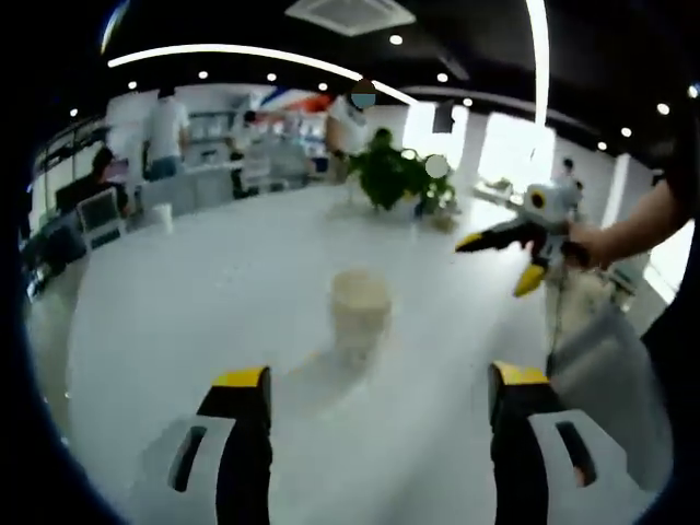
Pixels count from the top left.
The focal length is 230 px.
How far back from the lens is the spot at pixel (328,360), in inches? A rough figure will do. Around 11 inches
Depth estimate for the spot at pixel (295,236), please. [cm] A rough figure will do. Around 62 centimetres
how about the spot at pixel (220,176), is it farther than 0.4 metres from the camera Yes
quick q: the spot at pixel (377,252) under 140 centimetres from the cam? Yes
